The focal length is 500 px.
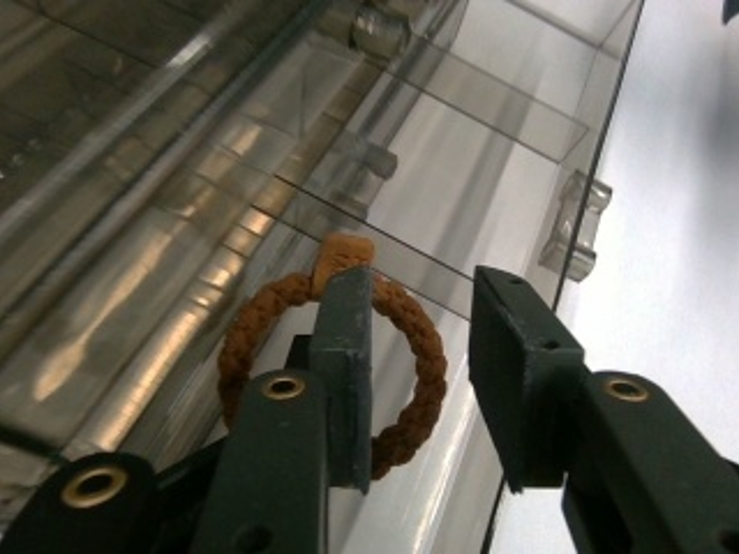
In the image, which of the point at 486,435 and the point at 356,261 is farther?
the point at 486,435

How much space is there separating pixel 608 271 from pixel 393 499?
4.84 inches

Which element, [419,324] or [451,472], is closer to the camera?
[419,324]

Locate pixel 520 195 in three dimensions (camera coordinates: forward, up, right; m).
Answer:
(0.209, 0.034, 0.063)

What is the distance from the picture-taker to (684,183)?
22.8 cm

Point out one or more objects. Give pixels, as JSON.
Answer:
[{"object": "box", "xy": [121, 174]}, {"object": "brown braided ring", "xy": [236, 358]}]

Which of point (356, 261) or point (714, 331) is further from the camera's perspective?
point (714, 331)

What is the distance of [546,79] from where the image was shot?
0.803ft

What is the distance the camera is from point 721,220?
0.22 m

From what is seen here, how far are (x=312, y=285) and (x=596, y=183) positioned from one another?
93 millimetres

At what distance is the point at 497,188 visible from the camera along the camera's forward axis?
20.9cm

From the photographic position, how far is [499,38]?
0.834 ft

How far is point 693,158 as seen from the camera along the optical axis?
237 mm

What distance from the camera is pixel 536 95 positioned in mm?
238

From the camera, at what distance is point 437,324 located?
0.578 feet

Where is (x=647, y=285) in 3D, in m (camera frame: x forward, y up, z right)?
(0.199, -0.003, 0.112)

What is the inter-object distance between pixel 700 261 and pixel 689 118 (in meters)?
0.09
